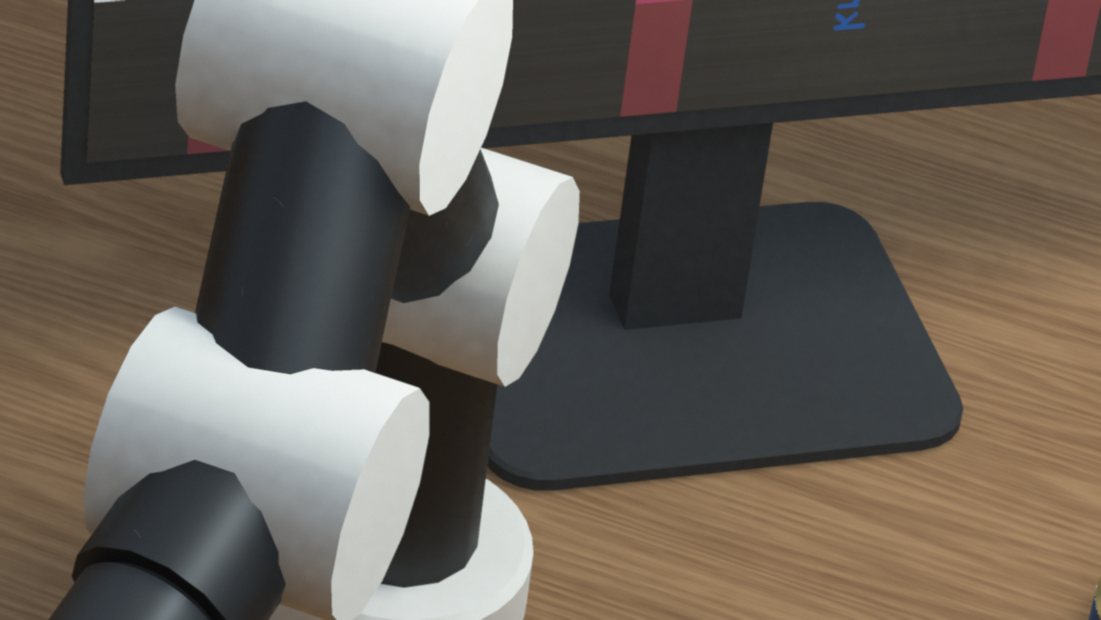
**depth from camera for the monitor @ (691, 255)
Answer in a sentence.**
It's about 2.08 m away.

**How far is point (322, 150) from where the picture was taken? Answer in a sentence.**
The camera is 1.62 m from point (322, 150).

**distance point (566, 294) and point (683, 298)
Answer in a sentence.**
It's about 0.06 m.

